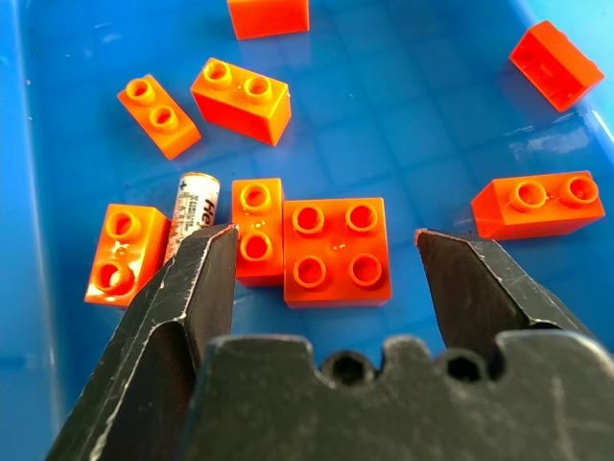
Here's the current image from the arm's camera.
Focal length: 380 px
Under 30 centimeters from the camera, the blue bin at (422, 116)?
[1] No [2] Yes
[2]
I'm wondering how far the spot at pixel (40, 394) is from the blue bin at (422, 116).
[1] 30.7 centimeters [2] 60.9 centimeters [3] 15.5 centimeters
[3]
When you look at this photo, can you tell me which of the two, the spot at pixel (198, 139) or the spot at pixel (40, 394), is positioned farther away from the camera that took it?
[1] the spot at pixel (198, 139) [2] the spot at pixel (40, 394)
[1]
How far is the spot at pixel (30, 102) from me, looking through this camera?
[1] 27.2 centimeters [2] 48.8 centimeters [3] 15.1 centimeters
[3]
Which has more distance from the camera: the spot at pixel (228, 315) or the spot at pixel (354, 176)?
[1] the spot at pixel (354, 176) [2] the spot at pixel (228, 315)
[1]
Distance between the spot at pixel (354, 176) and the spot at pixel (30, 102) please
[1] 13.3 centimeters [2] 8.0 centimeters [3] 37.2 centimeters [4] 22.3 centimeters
[1]
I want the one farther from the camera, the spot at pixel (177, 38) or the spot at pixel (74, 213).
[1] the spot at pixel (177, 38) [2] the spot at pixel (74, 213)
[1]
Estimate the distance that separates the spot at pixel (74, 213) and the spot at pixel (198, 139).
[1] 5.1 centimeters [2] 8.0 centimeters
[1]
